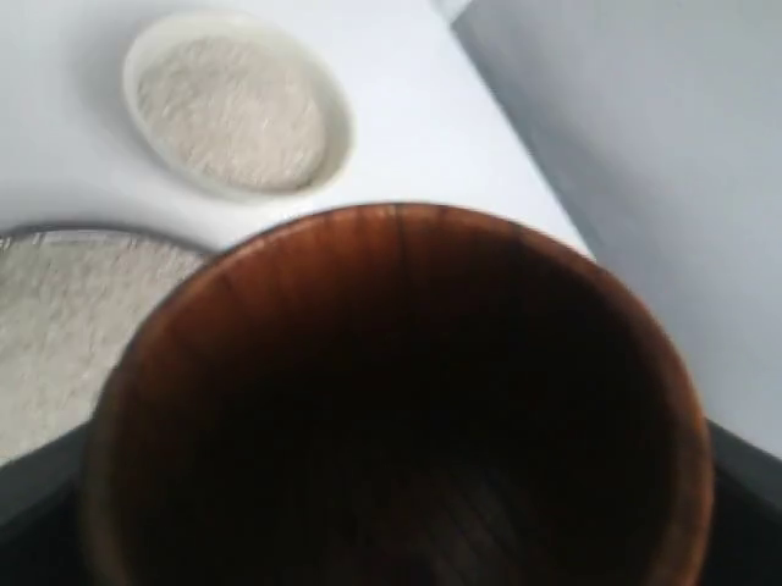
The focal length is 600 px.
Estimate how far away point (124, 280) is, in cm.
28.0
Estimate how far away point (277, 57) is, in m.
0.360
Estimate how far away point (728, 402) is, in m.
0.486
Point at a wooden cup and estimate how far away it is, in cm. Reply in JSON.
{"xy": [403, 280], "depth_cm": 10.0}
